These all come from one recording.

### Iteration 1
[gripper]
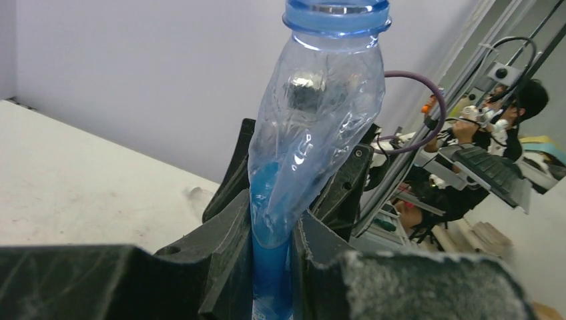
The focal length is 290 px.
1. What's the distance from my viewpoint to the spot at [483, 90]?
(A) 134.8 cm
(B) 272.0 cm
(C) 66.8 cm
(C)

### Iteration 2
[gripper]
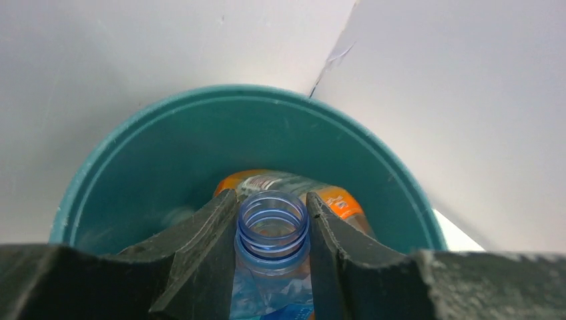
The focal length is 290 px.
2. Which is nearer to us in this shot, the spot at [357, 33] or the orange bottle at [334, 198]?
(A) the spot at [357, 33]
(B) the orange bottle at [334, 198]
(B)
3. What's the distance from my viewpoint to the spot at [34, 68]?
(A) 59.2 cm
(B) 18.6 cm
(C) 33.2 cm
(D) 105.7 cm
(B)

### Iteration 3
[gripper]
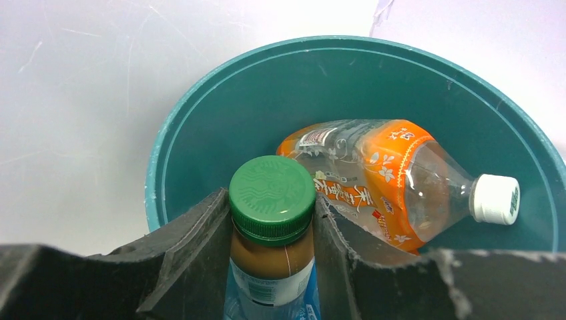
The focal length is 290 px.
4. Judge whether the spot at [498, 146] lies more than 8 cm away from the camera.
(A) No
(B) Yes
(B)
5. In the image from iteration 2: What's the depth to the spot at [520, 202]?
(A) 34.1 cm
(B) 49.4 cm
(B)
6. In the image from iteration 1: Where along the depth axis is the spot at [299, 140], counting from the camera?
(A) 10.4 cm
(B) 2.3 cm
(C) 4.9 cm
(A)

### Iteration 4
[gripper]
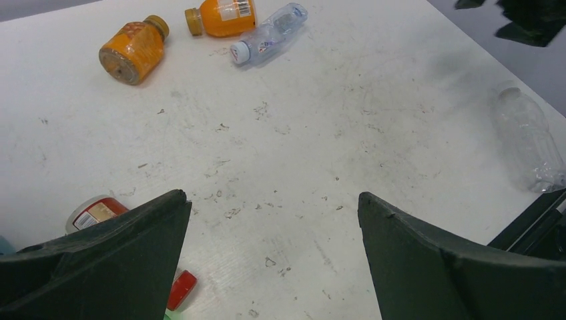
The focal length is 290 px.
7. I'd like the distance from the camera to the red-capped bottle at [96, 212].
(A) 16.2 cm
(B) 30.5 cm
(B)
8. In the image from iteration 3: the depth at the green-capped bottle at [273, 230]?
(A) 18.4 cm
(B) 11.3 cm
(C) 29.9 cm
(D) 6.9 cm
(B)

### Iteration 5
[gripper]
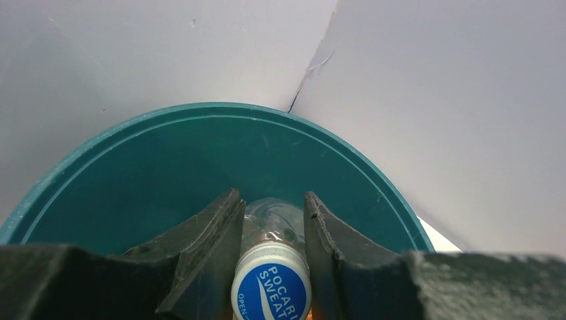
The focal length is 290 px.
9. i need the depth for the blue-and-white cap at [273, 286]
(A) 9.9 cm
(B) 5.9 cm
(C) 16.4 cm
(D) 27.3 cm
(A)
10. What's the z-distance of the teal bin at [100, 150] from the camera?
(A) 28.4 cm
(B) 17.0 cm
(B)

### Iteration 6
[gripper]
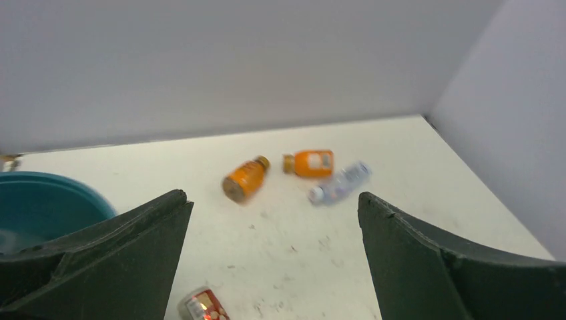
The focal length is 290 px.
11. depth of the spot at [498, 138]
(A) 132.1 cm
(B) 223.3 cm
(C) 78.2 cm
(C)
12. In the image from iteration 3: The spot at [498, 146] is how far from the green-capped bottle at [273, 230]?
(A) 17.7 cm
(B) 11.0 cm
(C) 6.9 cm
(A)
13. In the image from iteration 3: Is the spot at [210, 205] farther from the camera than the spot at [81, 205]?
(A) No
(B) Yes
(A)
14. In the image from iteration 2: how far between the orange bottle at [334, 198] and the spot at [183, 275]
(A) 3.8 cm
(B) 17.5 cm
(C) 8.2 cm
(B)
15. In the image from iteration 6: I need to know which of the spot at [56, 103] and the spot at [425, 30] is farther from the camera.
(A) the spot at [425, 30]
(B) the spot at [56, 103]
(A)
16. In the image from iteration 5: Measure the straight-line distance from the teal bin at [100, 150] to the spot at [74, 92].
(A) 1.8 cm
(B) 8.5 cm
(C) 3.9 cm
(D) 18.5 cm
(B)
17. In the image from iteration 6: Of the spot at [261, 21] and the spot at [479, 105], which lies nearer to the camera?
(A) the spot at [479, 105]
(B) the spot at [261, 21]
(B)
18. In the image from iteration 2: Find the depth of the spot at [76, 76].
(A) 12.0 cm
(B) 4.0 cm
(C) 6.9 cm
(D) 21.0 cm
(D)
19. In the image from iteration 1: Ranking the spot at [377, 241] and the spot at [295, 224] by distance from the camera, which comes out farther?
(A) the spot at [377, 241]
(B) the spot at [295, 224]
(A)
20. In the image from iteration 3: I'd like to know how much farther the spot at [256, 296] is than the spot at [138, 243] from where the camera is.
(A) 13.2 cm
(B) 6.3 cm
(B)
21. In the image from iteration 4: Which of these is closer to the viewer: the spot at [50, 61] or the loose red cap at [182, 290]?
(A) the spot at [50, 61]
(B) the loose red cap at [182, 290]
(B)
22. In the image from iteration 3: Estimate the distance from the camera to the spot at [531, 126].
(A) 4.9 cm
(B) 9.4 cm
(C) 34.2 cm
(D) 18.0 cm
(D)
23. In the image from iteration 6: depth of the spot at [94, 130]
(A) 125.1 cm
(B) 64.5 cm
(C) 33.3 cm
(B)
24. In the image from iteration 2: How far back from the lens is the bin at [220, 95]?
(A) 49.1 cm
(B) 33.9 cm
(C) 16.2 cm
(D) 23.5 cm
(D)
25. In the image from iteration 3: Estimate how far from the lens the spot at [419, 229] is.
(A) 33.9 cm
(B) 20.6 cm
(B)
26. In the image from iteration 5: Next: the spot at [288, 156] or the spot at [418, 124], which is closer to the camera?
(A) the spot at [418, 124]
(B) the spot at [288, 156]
(B)
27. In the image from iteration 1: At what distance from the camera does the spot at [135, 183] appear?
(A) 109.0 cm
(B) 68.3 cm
(B)
